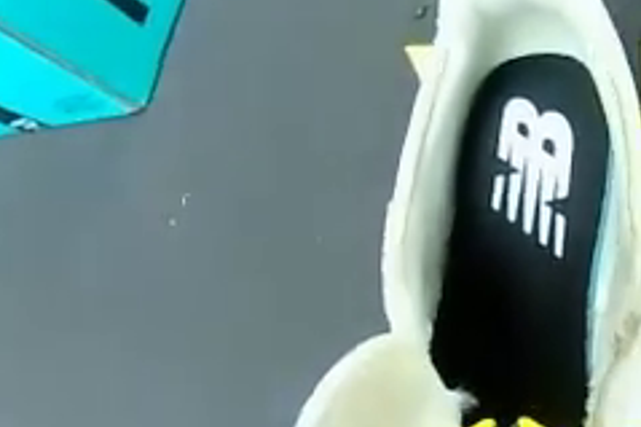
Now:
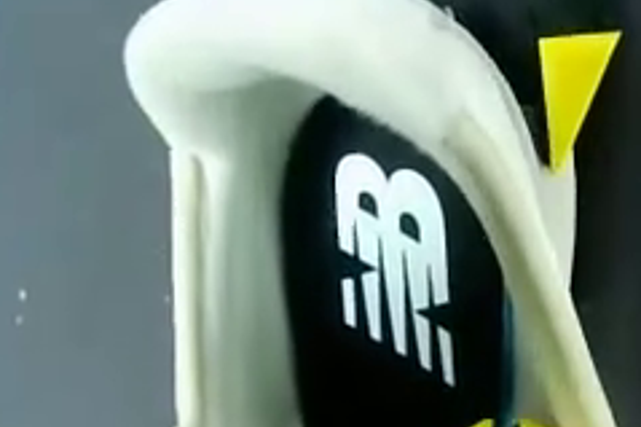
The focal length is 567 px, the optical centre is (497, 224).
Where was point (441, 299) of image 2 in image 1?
[562, 195]
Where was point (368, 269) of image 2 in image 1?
[515, 172]
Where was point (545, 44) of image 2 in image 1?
out of view
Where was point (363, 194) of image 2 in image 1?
[520, 123]
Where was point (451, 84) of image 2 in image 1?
[598, 18]
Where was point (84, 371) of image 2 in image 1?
[224, 268]
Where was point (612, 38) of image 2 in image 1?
out of view
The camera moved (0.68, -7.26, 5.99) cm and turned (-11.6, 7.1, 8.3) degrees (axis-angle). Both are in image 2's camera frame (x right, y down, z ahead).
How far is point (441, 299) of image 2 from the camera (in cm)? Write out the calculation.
Match in image 1: (562, 195)
Lens distortion: small
With the camera's turn undone = (562, 195) rotated by (11.6, -7.1, -8.3) degrees = (479, 74)
Parallax in y = 74 − 299 = -225 px
Pixels from centre = 74 − 224 = -150 px
Depth = (focal length × move down − pixels from centre × move ahead) / parallax = (567 × (-7.26) − (-150) × 5.99) / (-225) = (-4116.42 − (-898.5)) / (-225) = -3217.92 / (-225) = 14.3 cm
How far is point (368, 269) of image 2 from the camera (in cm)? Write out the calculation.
Match in image 1: (515, 172)
Lens distortion: small
With the camera's turn undone = (515, 172) rotated by (11.6, -7.1, -8.3) degrees = (427, 55)
Parallax in y = 55 − 269 = -214 px
Pixels from centre = 55 − 224 = -169 px
Depth = (focal length × move down − pixels from centre × move ahead) / parallax = (567 × (-7.26) − (-169) × 5.99) / (-214) = (-4116.42 − (-1012.31)) / (-214) = -3104.11 / (-214) = 14.5 cm
